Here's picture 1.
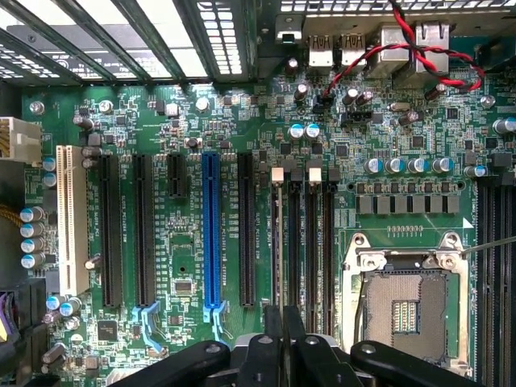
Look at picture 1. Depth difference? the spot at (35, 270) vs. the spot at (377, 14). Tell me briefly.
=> Roughly 4 cm farther from the camera.
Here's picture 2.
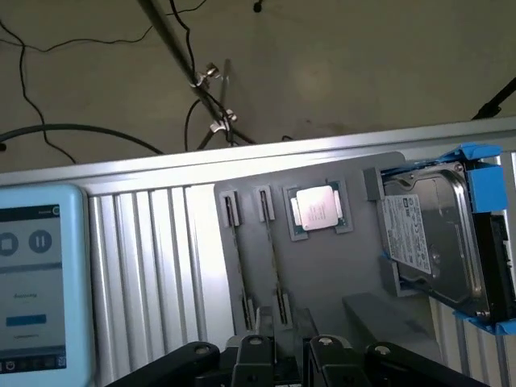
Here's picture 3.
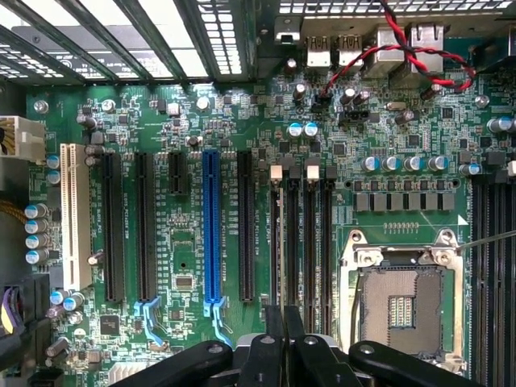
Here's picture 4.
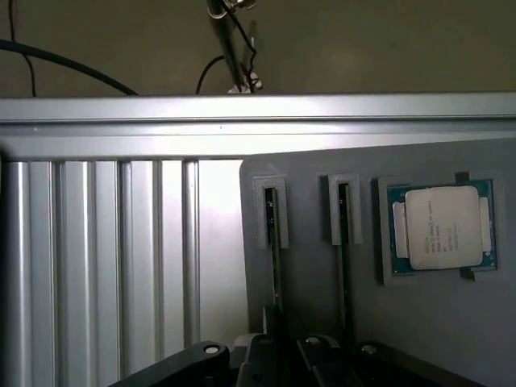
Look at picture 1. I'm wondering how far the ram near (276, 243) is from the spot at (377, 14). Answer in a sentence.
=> The distance is about 13 cm.
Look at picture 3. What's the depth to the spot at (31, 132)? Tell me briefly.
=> About 18 cm from the camera.
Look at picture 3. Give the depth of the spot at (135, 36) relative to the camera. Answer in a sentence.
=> I'd estimate 14 cm.
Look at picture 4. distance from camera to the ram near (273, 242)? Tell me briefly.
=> 16 cm from the camera.
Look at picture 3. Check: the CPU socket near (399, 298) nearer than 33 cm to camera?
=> Yes.
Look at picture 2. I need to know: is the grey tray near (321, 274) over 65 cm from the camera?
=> No.
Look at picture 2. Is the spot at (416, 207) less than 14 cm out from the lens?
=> No.
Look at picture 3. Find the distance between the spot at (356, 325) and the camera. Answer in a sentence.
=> The spot at (356, 325) sits about 20 cm away.
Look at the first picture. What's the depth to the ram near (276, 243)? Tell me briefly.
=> Somewhere near 19 cm.
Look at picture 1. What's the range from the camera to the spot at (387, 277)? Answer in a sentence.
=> I'd estimate 19 cm.
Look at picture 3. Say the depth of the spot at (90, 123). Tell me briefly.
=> Around 19 cm.
